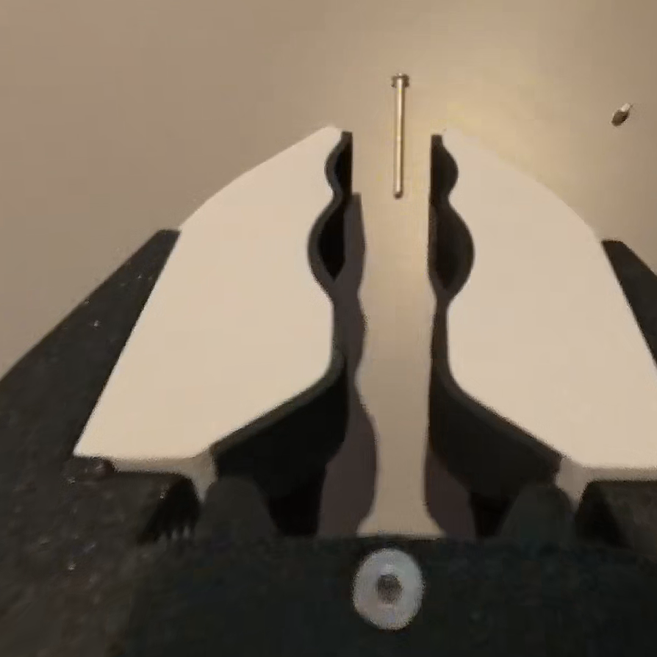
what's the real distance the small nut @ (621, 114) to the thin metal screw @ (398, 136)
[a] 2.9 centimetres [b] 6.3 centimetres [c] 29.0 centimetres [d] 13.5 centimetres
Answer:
b
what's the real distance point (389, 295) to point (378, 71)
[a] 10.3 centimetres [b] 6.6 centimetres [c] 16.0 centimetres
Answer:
b
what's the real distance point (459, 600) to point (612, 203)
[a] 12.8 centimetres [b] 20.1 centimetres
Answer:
a
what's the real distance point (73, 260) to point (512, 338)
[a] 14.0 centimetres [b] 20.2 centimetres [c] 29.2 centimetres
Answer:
a
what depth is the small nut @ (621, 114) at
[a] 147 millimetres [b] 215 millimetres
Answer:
a
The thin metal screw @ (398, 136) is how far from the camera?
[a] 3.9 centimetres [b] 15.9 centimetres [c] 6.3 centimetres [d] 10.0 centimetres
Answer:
b
